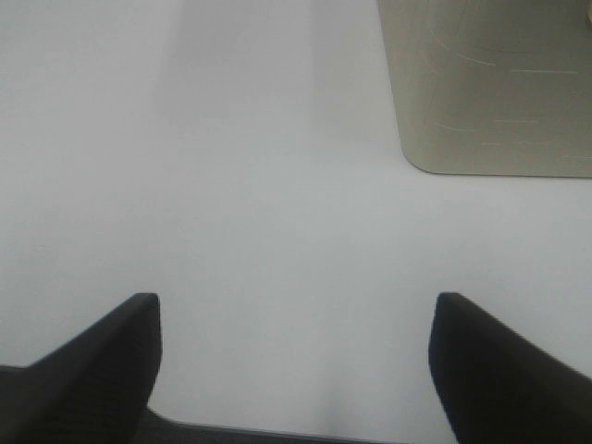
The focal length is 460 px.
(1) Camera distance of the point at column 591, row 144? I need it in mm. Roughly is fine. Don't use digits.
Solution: Three hundred eighty-nine millimetres.
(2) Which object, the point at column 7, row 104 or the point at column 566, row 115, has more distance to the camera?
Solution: The point at column 7, row 104.
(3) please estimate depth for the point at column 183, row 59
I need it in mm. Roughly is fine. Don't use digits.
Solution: Five hundred eight millimetres.
